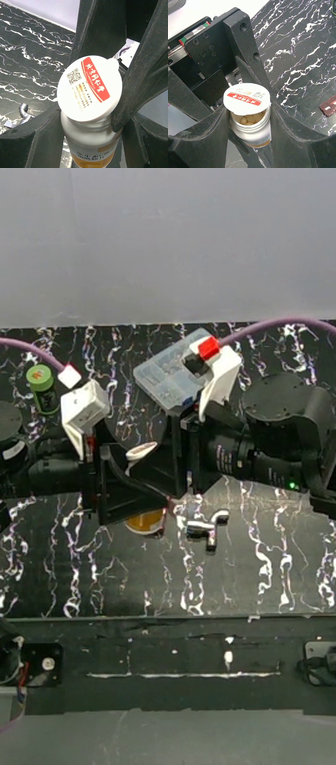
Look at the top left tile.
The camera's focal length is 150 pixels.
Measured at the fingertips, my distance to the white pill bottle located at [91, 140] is 5.3 centimeters.
